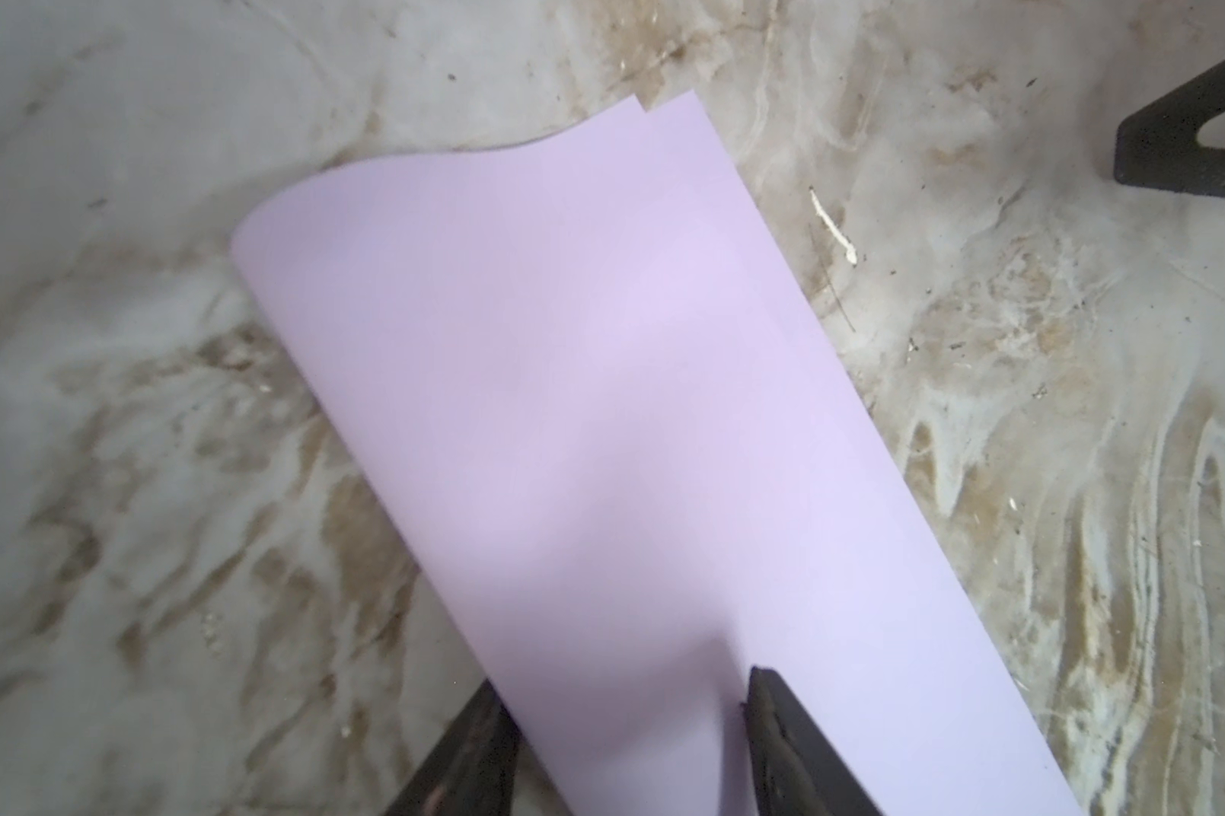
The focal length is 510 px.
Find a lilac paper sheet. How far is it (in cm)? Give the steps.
Location: (540, 315)
Opposite edges: (465, 638), (868, 419)
Apparent size = sqrt((868 - 465)**2 + (638 - 419)**2) = 459 px
Physical size ~ 9.6 cm
Depth = focal length * physical size / apparent size = 510 * 9.6 / 459 = 10.7 cm
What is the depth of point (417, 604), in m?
0.095
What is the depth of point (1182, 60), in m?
0.151
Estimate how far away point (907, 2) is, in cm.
13.0
